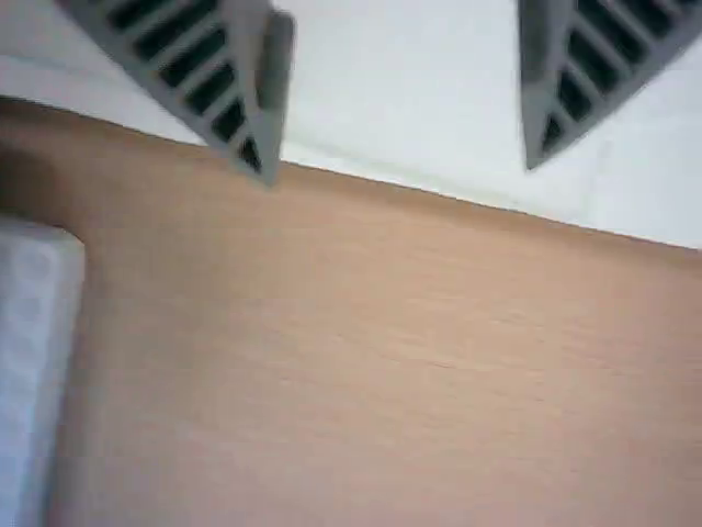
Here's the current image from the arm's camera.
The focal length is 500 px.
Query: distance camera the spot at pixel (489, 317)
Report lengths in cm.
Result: about 27.4 centimetres
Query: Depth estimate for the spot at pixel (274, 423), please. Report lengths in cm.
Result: about 26.6 centimetres
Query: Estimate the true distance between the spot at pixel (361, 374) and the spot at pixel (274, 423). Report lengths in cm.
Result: about 5.3 centimetres
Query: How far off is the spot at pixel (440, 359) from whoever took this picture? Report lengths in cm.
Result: about 27.1 centimetres
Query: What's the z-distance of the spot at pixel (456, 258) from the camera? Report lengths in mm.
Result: about 274 millimetres
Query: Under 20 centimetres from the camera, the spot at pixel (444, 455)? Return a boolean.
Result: false
